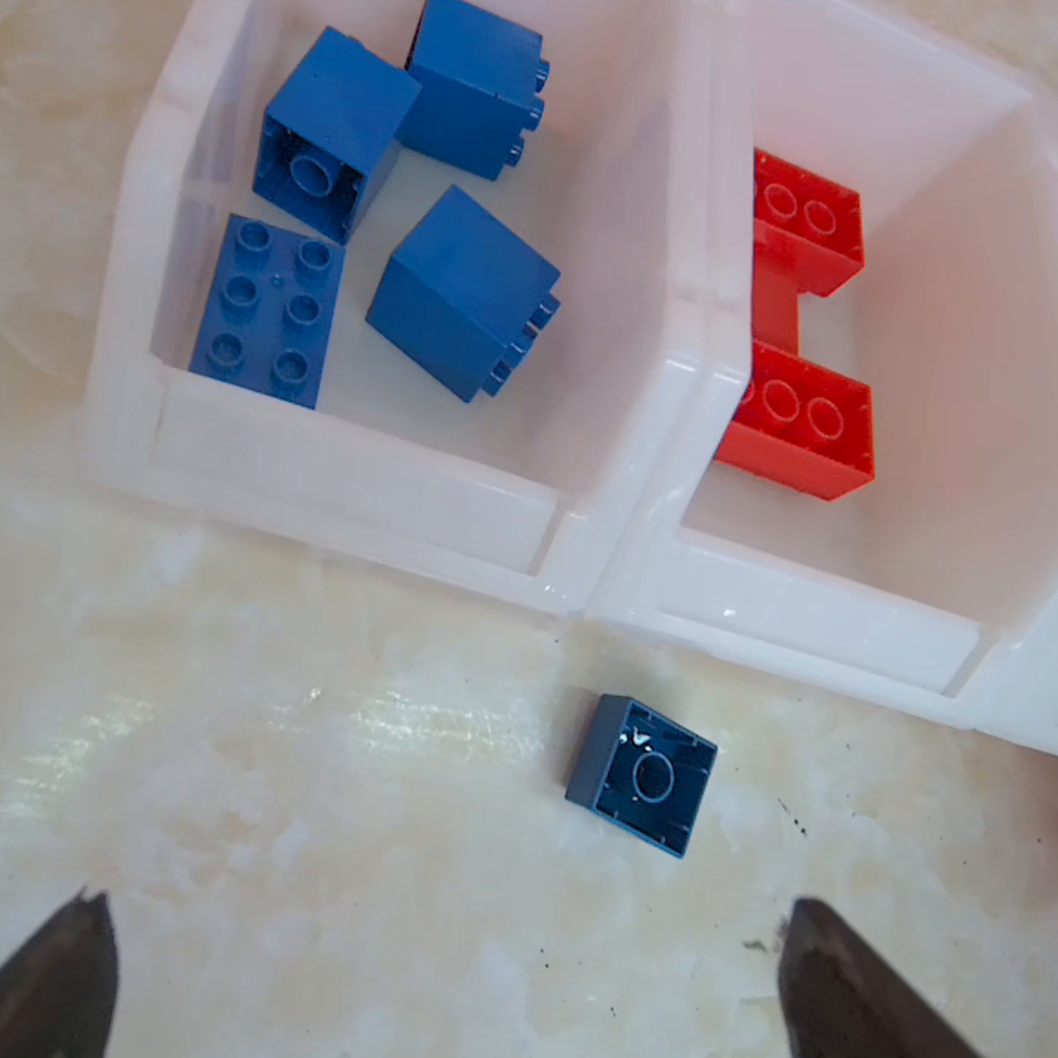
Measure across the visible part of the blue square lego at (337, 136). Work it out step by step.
Actual span ~ 3.6 cm
Edges: (273, 98), (390, 167)
Apparent span = sqrt((390 - 273)**2 + (167 - 98)**2) = 136 px
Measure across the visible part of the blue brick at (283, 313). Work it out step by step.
Actual span ~ 3.2 cm
Edges: (209, 293), (330, 326)
Apparent span = sqrt((330 - 209)**2 + (326 - 293)**2) = 125 px
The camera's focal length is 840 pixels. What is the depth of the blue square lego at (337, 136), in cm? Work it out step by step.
Depth = focal length * actual span / apparent span = 840 * 3.6 / 136 = 22.2 cm
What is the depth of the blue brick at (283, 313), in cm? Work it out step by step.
Depth = focal length * actual span / apparent span = 840 * 3.2 / 125 = 21.5 cm
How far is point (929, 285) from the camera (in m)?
0.291
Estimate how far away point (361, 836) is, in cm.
23.6
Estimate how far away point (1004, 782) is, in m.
0.296
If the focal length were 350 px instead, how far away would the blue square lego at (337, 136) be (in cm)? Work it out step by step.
Depth = focal length * actual span / apparent span = 350 * 3.6 / 136 = 9.3 cm
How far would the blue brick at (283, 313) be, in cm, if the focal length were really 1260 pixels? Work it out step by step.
Depth = focal length * actual span / apparent span = 1260 * 3.2 / 125 = 32.3 cm
